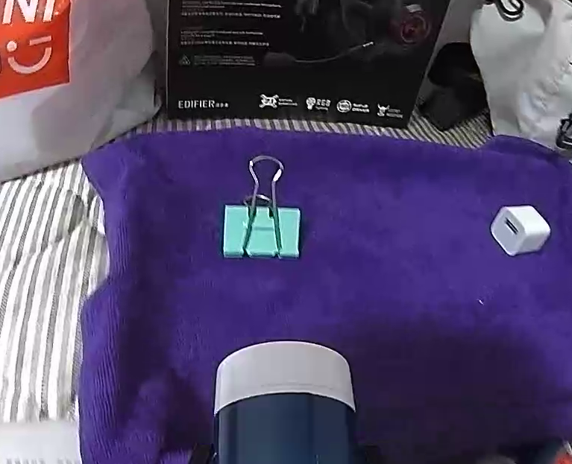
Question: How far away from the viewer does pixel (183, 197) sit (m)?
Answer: ~0.268 meters

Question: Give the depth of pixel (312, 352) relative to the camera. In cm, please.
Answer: ~10.4 centimeters

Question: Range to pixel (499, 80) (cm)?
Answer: ~37.4 centimeters

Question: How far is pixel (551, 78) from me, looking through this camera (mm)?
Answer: ~310 millimeters

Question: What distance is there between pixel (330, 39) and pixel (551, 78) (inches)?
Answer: ~6.9 inches

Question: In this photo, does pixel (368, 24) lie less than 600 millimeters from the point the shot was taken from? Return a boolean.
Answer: true

